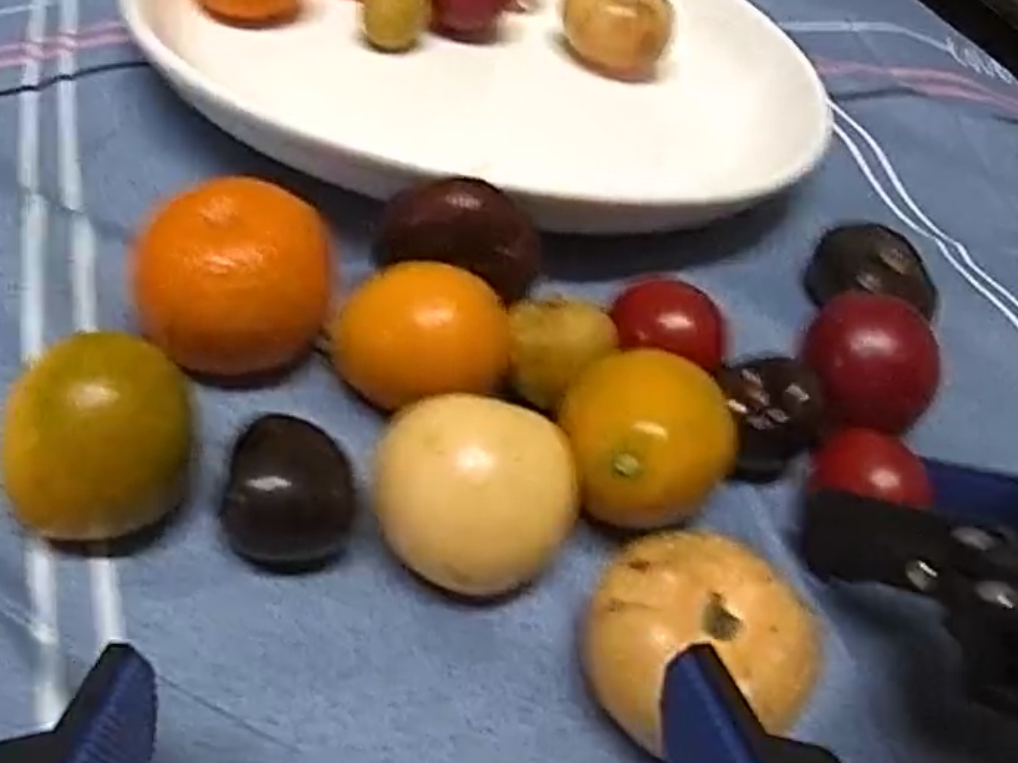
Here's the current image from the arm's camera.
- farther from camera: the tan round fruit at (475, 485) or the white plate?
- the white plate
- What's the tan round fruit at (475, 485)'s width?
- 1.6 inches
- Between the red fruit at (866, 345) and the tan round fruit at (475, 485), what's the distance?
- 4.3 inches
